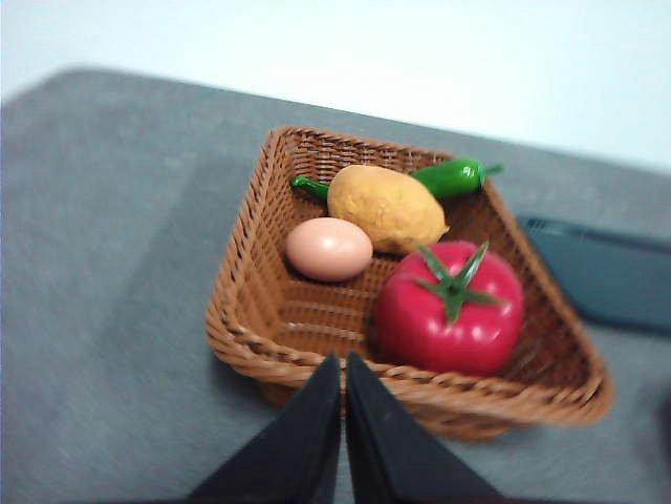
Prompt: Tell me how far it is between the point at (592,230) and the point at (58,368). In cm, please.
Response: Around 51.7 cm.

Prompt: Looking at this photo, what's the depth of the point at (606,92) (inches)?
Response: It's 28.9 in away.

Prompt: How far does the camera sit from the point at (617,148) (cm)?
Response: The camera is 78.8 cm from the point at (617,148).

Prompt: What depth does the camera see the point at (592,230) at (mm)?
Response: About 531 mm.

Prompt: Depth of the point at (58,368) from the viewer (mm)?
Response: The camera is 240 mm from the point at (58,368).

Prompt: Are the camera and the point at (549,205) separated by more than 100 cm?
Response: No.

